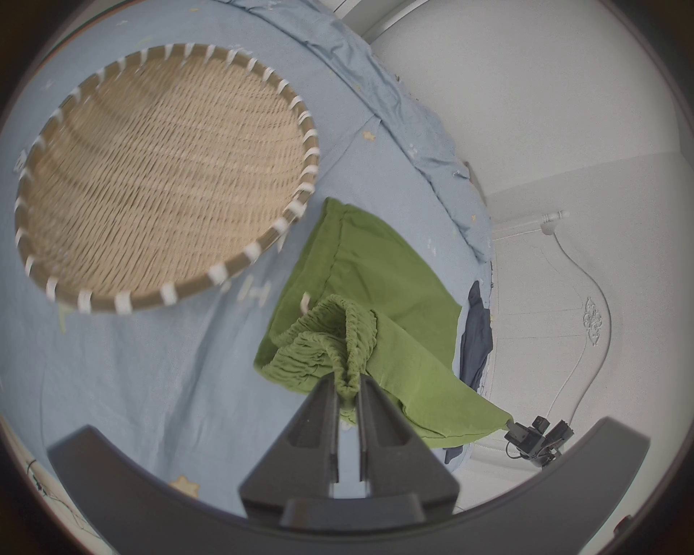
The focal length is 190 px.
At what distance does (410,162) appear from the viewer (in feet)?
1.524

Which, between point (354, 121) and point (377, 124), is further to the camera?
point (377, 124)

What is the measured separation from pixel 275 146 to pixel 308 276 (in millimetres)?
150

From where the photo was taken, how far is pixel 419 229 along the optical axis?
421 mm

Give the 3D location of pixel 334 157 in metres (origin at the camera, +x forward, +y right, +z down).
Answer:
(0.275, -0.020, -0.198)

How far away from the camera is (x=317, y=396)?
2.69 inches

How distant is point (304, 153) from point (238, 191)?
78 mm

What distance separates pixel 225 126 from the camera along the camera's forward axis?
155mm

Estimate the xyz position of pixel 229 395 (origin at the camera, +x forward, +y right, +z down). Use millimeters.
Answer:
(147, -115, 115)

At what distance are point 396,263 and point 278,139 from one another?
247 mm

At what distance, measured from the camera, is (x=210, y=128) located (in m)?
0.148

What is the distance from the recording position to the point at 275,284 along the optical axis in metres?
0.195

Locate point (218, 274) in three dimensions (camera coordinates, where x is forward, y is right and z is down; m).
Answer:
(0.095, -0.074, -0.002)

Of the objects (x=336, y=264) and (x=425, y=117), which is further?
(x=425, y=117)

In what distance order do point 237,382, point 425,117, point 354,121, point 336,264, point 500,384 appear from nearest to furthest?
point 237,382, point 336,264, point 354,121, point 425,117, point 500,384

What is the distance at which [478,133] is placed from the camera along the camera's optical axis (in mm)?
975

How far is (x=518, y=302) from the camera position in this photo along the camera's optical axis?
783 millimetres

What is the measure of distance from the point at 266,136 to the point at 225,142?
4.9 centimetres

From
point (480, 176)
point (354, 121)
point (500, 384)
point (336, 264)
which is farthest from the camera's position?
point (480, 176)

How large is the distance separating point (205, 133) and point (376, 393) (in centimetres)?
28.4

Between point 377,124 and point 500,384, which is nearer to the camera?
point 377,124

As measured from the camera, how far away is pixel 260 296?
182mm

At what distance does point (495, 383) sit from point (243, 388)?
1.059 metres
